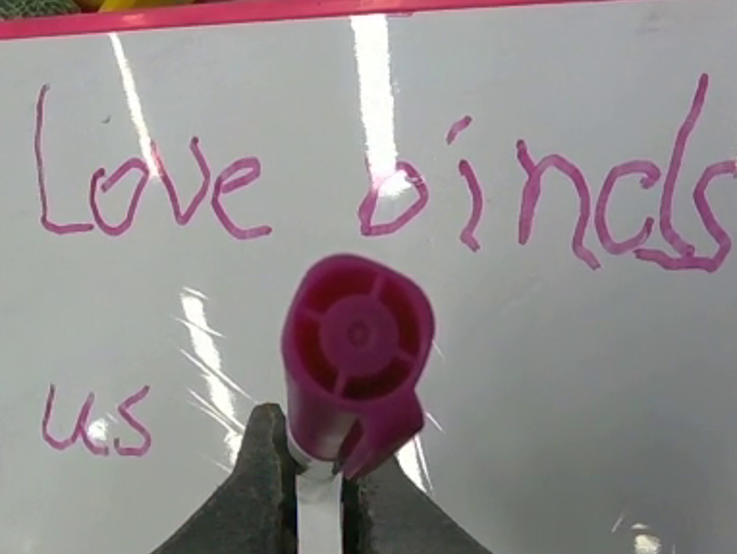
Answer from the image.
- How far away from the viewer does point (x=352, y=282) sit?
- Depth: 6.2 cm.
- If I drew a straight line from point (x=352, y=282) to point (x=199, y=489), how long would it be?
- Somewhere around 18.6 cm.
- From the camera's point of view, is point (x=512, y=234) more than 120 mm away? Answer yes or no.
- yes
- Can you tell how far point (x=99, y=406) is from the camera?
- Roughly 24.3 cm.
